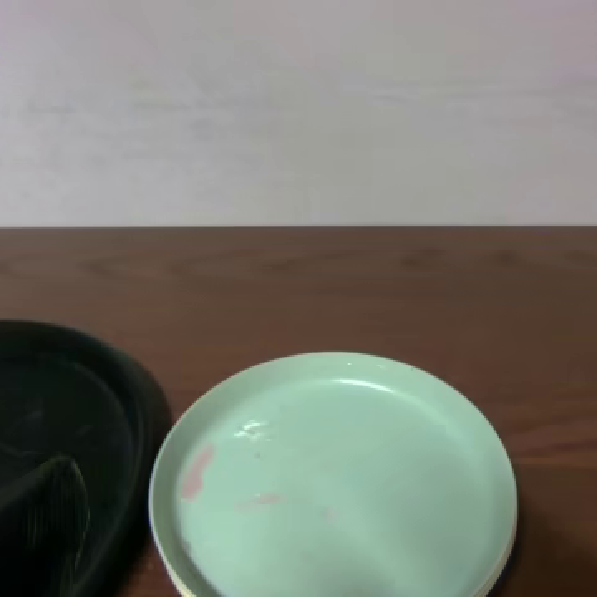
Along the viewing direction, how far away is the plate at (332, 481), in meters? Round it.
0.30
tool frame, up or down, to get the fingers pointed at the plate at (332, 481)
down
